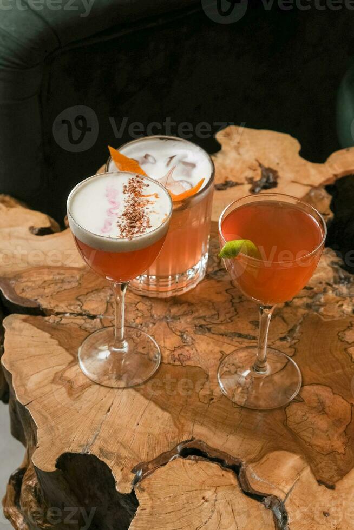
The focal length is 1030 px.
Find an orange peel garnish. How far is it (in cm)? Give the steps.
Location: (136, 168)
Edges: (110, 155), (195, 194)
Size in the image = √((195 - 110)² + (194 - 155)²) = 94 px
True size ≈ 7.8 cm
Distance = focal length × true size / size in the image = 1030 × 7.8 / 94 = 85.5 cm
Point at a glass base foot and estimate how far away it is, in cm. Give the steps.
Location: (257, 383)
Edges: (217, 375), (300, 384)
Size in the image = √((300 - 217)² + (384 - 375)²) = 83 px
True size ≈ 6.8 cm
Distance = focal length × true size / size in the image = 1030 × 6.8 / 83 = 84.4 cm
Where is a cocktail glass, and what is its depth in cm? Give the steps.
Location: (268, 289)
Edges: (256, 407), (277, 194)
Size in the image = √((277 - 256)² + (407 - 194)²) = 214 px
True size ≈ 16.5 cm
Distance = focal length × true size / size in the image = 1030 × 16.5 / 214 = 79.4 cm
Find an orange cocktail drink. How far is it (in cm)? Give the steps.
Location: (119, 257)
Edges: (119, 171), (119, 387)
Size in the image = 387 - 171 = 216 px
True size ≈ 16.9 cm
Distance = focal length × true size / size in the image = 1030 × 16.9 / 216 = 80.6 cm
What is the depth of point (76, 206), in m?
0.797
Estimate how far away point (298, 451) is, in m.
0.797
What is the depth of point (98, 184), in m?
0.816
